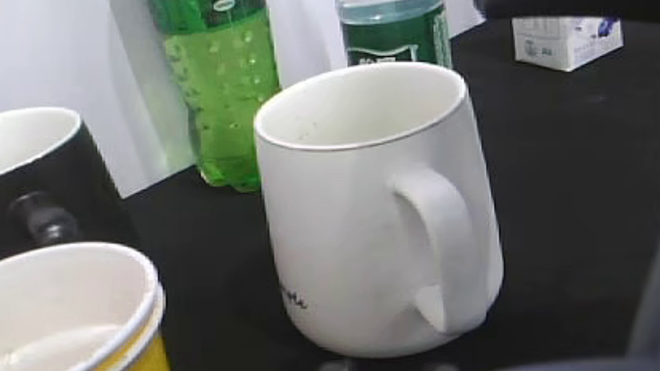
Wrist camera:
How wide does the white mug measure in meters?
0.082 m wide.
